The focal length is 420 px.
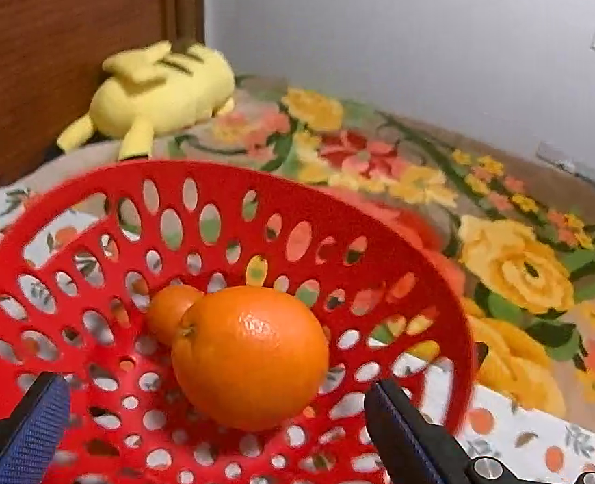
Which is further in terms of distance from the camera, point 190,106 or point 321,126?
point 321,126

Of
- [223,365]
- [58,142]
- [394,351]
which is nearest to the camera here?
[223,365]

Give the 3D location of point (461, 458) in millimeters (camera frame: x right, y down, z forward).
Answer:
(39, 47, 80)

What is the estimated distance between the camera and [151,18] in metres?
0.97

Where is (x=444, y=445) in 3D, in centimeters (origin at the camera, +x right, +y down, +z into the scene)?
(3.6, 4.5, 8.5)

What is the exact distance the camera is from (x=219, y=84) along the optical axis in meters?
1.02

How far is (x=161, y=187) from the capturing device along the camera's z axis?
0.27 m

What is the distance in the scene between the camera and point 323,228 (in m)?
0.28

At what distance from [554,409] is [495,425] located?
0.45 metres

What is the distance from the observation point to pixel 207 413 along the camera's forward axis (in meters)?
0.20

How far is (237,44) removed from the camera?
2.06 metres

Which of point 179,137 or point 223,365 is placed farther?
point 179,137

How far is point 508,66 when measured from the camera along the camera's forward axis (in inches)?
63.23

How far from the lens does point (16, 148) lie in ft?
2.40

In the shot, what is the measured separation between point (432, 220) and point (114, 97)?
0.74m

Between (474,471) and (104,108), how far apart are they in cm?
93.8

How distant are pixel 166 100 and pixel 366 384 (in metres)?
0.82

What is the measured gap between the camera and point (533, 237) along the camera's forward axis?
91.5cm

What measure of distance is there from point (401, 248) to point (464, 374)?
9.4 centimetres

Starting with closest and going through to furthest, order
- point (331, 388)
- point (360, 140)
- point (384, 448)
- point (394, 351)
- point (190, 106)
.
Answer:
point (384, 448), point (394, 351), point (331, 388), point (190, 106), point (360, 140)

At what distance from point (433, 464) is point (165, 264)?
238 millimetres

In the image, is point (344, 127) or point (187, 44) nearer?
point (187, 44)

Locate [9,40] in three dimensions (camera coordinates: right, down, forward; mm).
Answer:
(-537, -412, 614)
